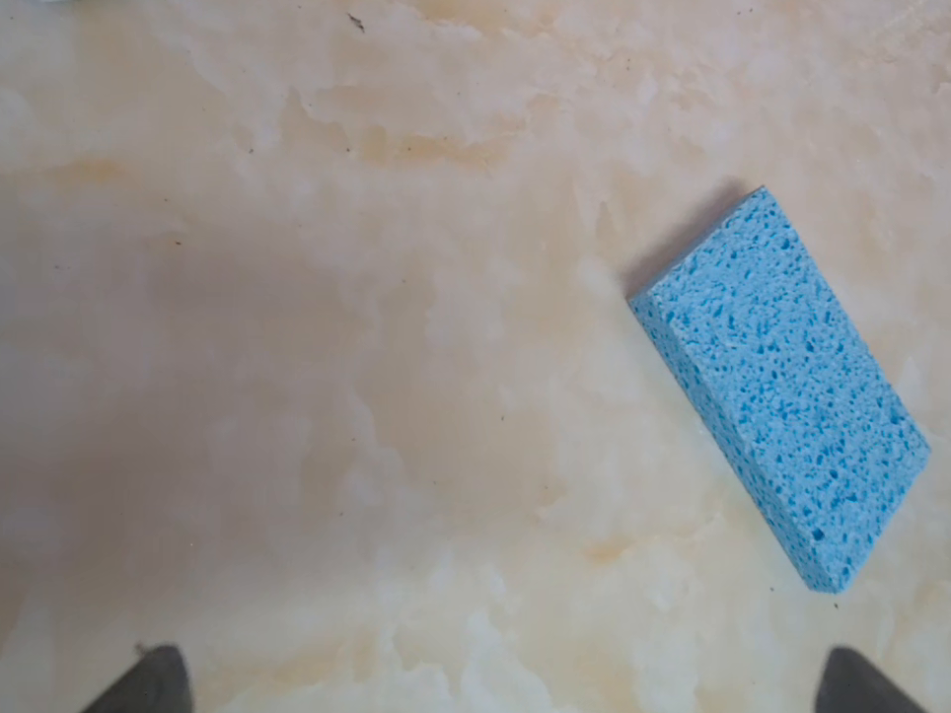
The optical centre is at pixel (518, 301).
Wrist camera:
Prompt: To reach the blue sponge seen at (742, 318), what x, y, z offset in centimeters should be added to the fingertip position? Axes are the camera's: x right, y down, z forward.
Response: [8.9, -4.7, 14.6]

